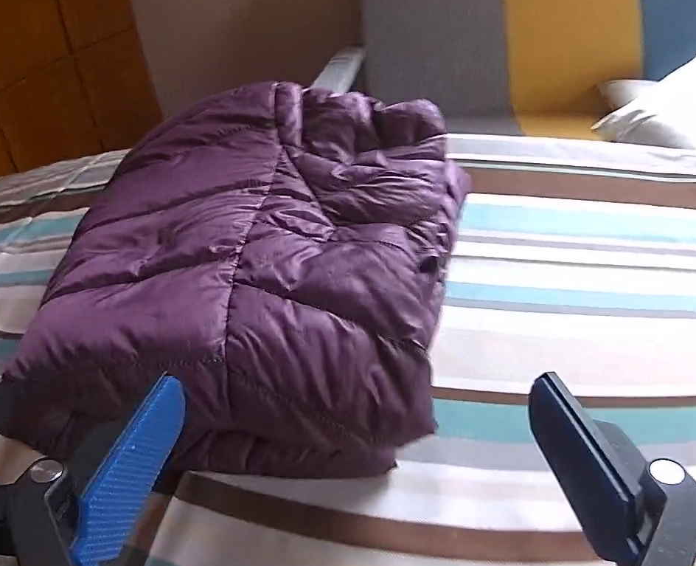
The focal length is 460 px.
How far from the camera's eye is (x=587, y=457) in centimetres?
7.9

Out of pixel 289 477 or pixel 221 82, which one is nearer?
pixel 289 477

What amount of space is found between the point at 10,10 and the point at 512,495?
152.1 cm

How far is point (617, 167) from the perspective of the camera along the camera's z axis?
407 mm

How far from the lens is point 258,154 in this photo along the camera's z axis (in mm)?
264

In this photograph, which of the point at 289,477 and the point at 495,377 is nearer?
the point at 289,477

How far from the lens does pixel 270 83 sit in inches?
12.47

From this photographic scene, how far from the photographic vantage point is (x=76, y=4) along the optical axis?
3.590 feet

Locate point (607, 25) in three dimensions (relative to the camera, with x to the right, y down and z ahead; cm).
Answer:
(65.9, -64.2, 87.9)

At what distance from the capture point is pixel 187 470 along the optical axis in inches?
8.49

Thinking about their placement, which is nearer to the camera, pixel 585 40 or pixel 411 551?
pixel 411 551

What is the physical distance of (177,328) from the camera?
163 mm

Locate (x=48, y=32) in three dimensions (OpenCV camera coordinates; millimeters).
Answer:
(-936, -753, 1018)

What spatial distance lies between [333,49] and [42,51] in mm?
960

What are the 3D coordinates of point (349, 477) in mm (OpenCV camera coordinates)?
(0, 91, 200)

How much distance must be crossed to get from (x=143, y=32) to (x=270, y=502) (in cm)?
181.0

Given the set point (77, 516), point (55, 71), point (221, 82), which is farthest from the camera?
point (221, 82)

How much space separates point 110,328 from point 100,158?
2.000 ft

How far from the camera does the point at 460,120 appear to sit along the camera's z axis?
1.049m

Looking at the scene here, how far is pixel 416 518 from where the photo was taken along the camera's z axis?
0.614 ft

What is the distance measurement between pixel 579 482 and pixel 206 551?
17.5 cm

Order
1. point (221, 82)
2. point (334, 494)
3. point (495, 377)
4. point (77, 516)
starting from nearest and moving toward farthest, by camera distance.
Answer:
point (77, 516) → point (334, 494) → point (495, 377) → point (221, 82)

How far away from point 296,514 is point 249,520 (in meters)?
0.023
